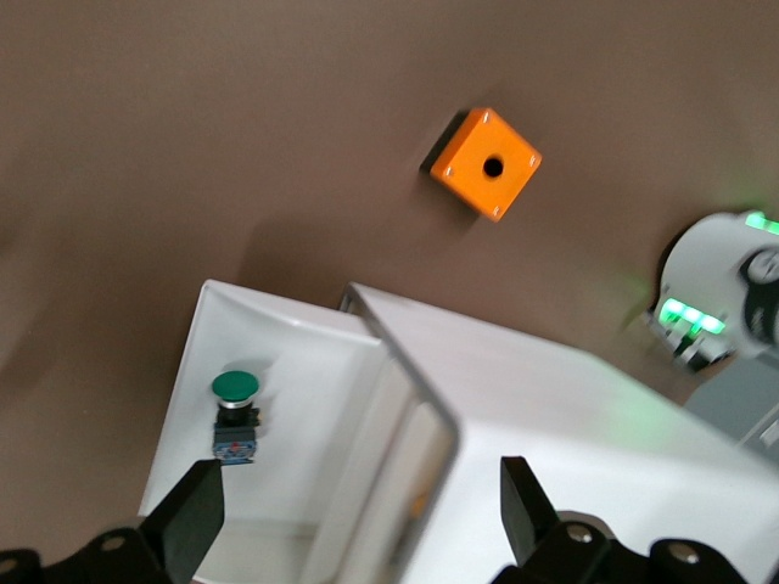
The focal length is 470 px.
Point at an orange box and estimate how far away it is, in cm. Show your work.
Location: (482, 161)
Endpoints: (445, 131), (523, 188)
Size in pixels = √((523 − 445)² + (188 − 131)²) = 97 px
Physical size ≈ 9.9 cm
Depth = focal length × physical size / size in pixels = 470 × 9.9 / 97 = 48.0 cm
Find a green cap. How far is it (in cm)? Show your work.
Location: (234, 386)
Endpoints: (212, 386), (258, 386)
Size in pixels = 258 − 212 = 46 px
Physical size ≈ 4.1 cm
Depth = focal length × physical size / size in pixels = 470 × 4.1 / 46 = 41.9 cm
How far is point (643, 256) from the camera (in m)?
0.615
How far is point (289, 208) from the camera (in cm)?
46.4
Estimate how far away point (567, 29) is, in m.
0.479
